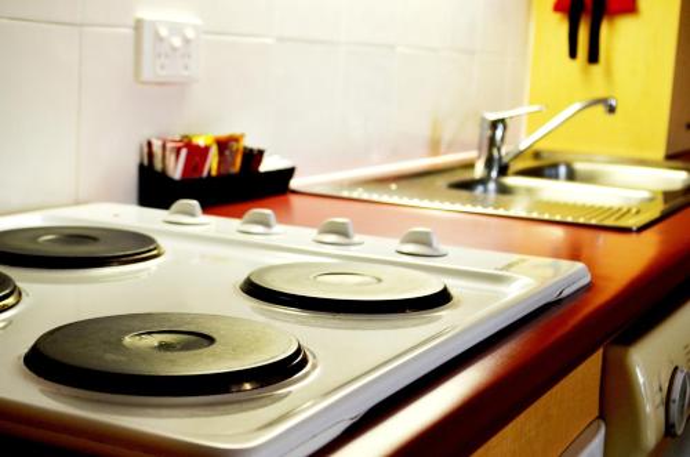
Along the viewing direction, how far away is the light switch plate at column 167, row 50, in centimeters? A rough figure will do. I'd say 179 cm.
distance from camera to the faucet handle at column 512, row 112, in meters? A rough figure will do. Around 2.28 m.
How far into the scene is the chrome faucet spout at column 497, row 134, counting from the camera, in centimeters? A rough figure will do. Its depth is about 230 cm.
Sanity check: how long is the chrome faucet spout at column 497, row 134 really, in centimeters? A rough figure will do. It's about 21 cm long.
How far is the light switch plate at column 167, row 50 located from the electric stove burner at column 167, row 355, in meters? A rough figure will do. I get 0.64 m.
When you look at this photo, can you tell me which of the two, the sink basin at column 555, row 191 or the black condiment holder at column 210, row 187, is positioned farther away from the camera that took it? The more distant is the sink basin.
